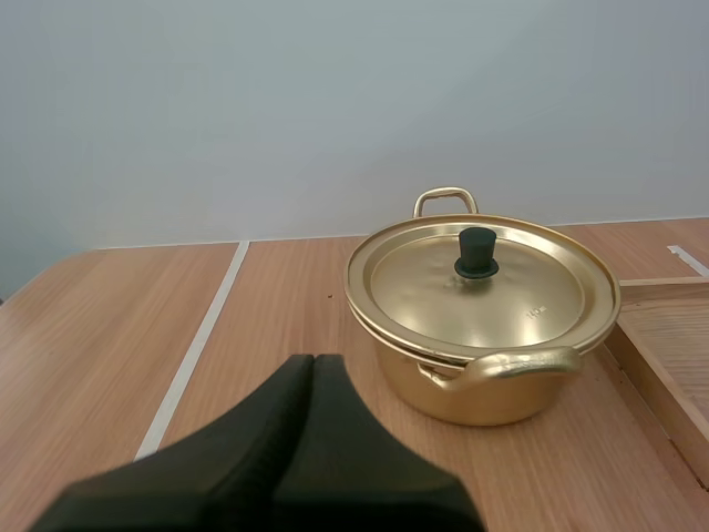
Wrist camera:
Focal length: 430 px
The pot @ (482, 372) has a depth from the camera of 19 centimetres.
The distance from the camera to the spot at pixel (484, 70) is 40 centimetres.
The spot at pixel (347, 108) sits 42 centimetres from the camera.
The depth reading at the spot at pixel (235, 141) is 44 centimetres.
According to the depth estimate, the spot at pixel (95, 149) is 44 centimetres from the camera.
